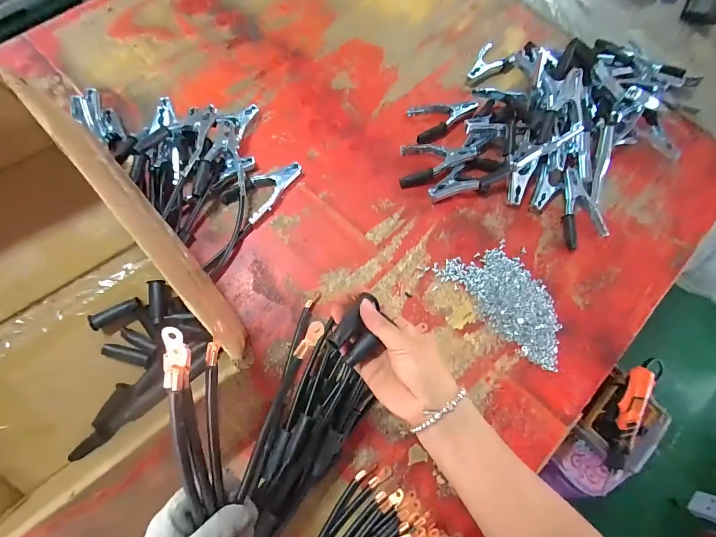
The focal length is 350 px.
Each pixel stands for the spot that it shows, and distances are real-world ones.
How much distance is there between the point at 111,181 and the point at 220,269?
205 mm

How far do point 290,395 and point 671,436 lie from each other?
160.6cm

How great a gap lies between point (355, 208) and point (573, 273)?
0.41 meters

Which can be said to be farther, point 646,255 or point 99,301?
point 646,255

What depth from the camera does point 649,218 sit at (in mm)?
683

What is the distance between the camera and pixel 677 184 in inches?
28.54

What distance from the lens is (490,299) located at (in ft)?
1.93

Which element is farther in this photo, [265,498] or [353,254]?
[353,254]

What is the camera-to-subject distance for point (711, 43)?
81.1 centimetres

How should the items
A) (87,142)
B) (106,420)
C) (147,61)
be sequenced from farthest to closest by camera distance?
(147,61) > (106,420) > (87,142)

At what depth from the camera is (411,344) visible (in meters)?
0.32

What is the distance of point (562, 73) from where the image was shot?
25.50 inches

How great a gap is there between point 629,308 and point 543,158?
0.30 m

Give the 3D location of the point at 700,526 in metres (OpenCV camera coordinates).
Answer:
(1.203, 0.905, 1.234)

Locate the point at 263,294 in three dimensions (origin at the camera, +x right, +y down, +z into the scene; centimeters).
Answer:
(-15.5, 4.2, 57.8)

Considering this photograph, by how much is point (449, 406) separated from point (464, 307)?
317 millimetres

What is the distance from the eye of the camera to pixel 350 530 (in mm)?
475

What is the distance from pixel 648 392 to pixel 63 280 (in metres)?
1.13

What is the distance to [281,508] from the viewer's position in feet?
1.41

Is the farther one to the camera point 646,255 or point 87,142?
point 646,255

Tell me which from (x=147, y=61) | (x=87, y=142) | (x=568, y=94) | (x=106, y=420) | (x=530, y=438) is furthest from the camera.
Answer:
(x=147, y=61)

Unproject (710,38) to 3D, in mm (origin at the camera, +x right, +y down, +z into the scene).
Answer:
(827, -541, 825)

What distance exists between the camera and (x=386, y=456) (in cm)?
50.9
